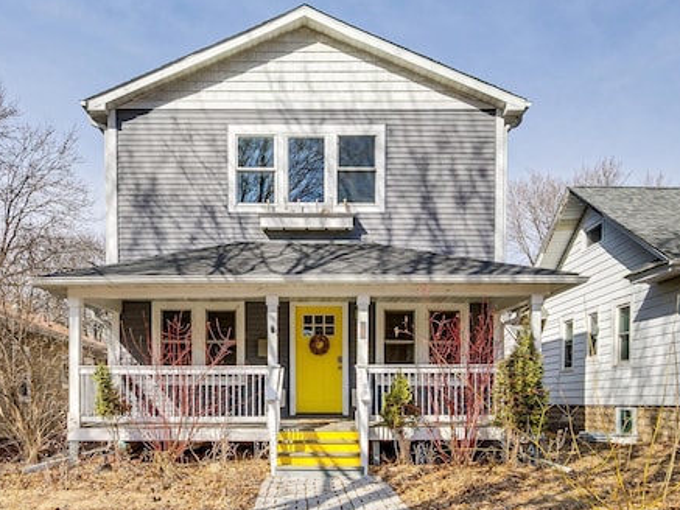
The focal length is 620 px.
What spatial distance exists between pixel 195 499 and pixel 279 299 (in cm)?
391

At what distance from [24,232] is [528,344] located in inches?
756

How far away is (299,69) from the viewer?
1138cm

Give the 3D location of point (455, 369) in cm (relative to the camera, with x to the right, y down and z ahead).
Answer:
(171, 170, 940)

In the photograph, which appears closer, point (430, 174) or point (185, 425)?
point (185, 425)

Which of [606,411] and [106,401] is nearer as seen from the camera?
[106,401]

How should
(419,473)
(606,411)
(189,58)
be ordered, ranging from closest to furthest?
(419,473) → (189,58) → (606,411)

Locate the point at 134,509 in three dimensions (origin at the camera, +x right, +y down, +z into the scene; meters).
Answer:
(-2.20, 2.72, 6.60)

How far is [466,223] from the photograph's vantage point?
11.4 m

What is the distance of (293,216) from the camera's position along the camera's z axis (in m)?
10.8

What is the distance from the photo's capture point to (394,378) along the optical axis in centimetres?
960

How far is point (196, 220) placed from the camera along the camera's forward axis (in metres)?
11.1

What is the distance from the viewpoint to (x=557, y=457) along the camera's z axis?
9.51 metres

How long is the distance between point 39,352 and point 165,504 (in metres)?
4.78

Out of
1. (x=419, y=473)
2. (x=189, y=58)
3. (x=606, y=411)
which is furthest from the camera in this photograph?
(x=606, y=411)

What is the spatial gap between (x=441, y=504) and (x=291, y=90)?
24.6ft

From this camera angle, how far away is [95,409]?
370 inches

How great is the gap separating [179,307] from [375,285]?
12.5 feet

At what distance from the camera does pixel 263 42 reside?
11290 millimetres

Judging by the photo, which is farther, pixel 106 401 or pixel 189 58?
pixel 189 58

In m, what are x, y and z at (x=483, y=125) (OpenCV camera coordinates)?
(2.62, -2.39, 11.48)

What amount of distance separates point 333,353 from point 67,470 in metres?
4.76

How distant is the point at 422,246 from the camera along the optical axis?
11298mm
